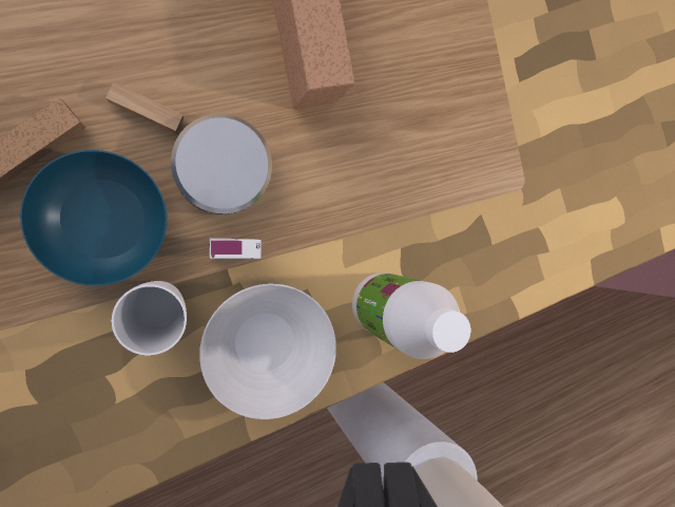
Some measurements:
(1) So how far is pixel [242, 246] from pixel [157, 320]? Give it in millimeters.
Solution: 115
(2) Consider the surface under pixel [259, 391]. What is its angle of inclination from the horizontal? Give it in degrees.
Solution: 52
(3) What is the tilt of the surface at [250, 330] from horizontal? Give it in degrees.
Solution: 0
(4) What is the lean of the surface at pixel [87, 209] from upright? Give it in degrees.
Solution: 90
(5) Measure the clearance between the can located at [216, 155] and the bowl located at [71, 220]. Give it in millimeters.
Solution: 14
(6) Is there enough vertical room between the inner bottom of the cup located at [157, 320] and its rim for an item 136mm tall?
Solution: No.
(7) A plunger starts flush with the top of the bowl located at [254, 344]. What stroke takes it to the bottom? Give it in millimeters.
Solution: 40
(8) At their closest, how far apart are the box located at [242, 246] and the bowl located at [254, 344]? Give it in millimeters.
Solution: 23
